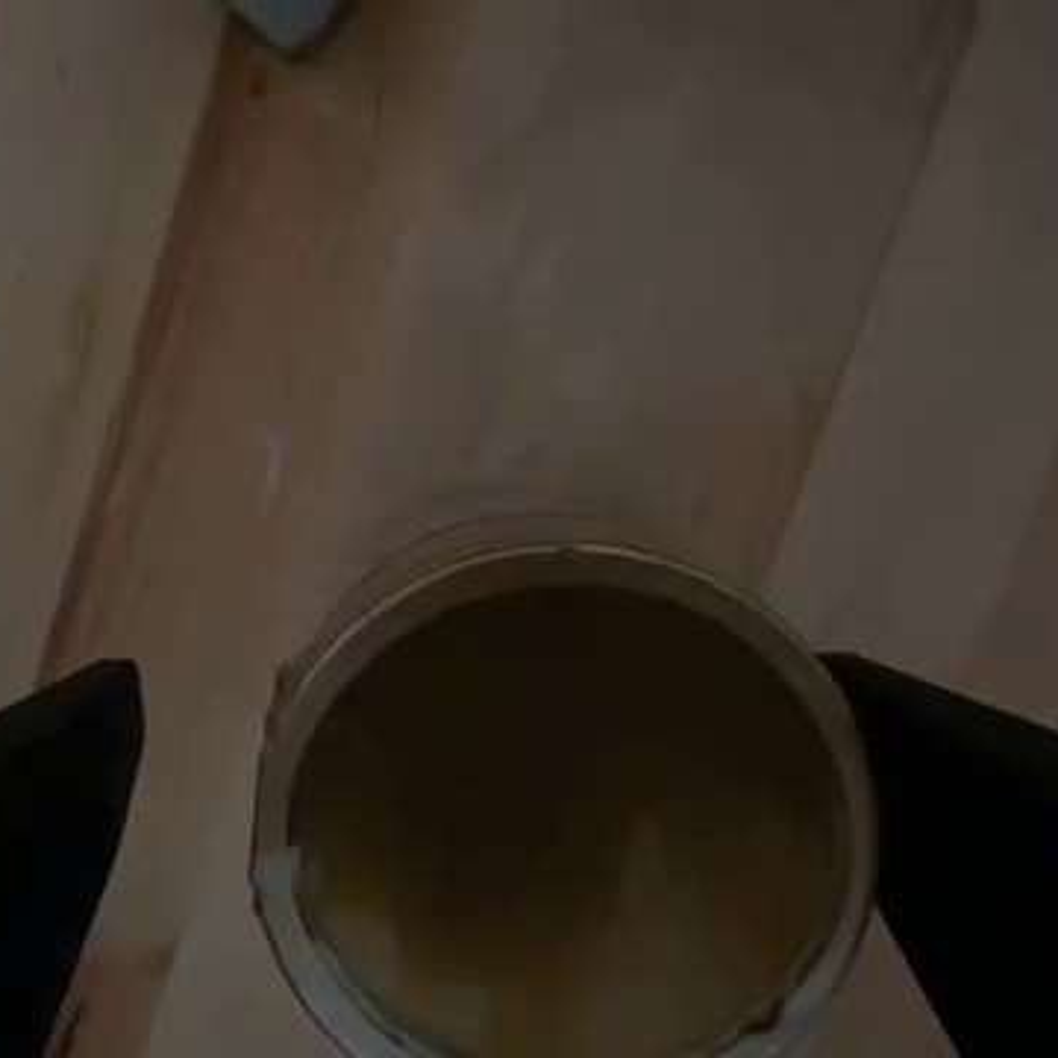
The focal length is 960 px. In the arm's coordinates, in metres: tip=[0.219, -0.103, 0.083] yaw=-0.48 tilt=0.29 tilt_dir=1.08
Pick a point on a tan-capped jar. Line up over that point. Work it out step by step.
Tan-capped jar: pixel (568, 792)
Going straight down, the gripper lands at: (479, 703)
Gap right in the image ~ 0.007 m
Gap up in the image ~ -0.005 m
Image right, in the arm's axes = (cos(yaw), sin(yaw)) = (cos(-0.48), sin(-0.48)) = (0.887, -0.462)
Image up, in the arm's axes = (-sin(yaw), cos(yaw)) = (0.462, 0.887)
Move = gap right * image right + gap up * image up = 0.007 * (0.887, -0.462) + (-0.005) * (0.462, 0.887) = (0.004, -0.008) m
Target = tip + move = (0.219, -0.103) + (0.004, -0.008) = (0.223, -0.111) m
Distance to move = sqrt(0.004**2 + (-0.008)**2) = 0.009 m
Lined up already (within 0.02 m)? 0.009 < 0.02, so yes
